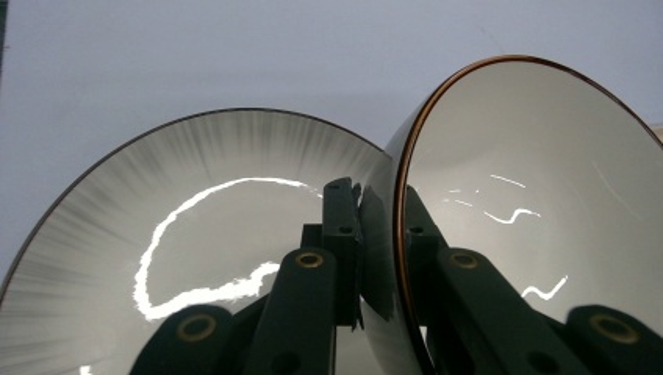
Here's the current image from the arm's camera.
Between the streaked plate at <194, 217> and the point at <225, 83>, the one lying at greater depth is the point at <225, 83>.
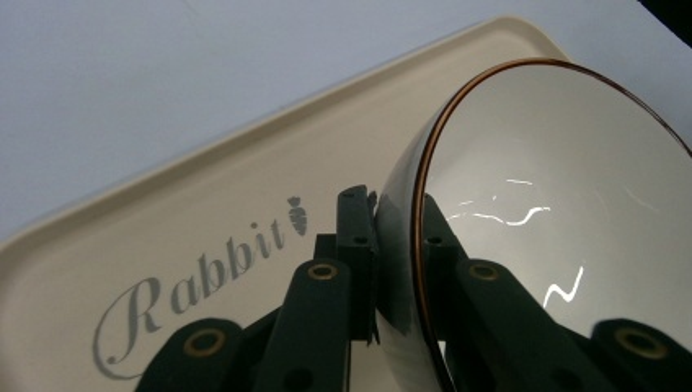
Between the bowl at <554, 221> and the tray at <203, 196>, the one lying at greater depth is the tray.
